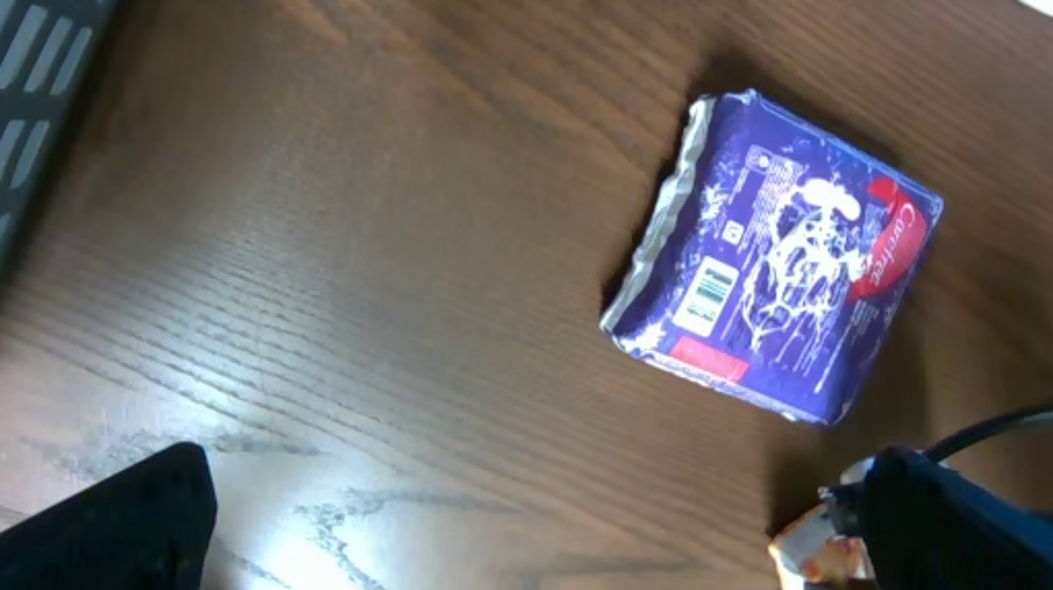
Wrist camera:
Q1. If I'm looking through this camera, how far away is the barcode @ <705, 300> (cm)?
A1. Its depth is about 29.6 cm.

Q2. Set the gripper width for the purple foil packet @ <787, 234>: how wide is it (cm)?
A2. I'd put it at 12.5 cm.

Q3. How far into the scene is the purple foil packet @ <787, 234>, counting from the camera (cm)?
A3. Roughly 30.0 cm.

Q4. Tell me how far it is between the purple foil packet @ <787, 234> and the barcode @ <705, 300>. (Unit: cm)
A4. Straight line: 4.8 cm.

